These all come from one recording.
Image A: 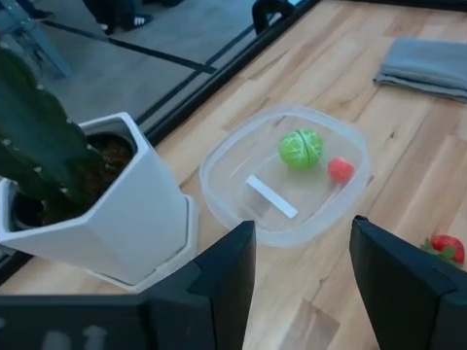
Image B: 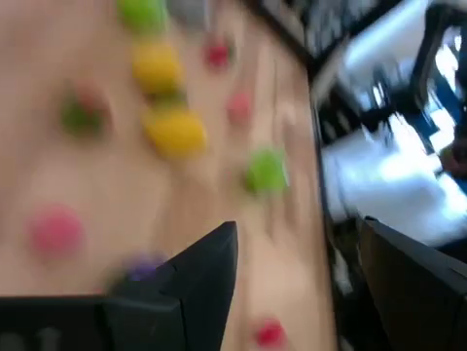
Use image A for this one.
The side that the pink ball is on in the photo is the right.
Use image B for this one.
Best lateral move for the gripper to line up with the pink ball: left.
